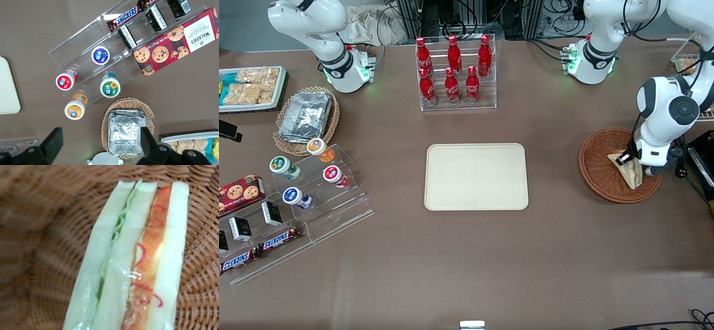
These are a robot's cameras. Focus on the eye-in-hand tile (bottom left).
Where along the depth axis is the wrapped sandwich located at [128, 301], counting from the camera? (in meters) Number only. 0.113
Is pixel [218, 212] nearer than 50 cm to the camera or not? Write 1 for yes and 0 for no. 1
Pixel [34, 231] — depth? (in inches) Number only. 9.1
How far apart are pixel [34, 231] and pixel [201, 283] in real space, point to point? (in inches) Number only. 5.8
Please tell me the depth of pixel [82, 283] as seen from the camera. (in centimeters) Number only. 12.2
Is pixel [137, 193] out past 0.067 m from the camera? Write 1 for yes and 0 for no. 1
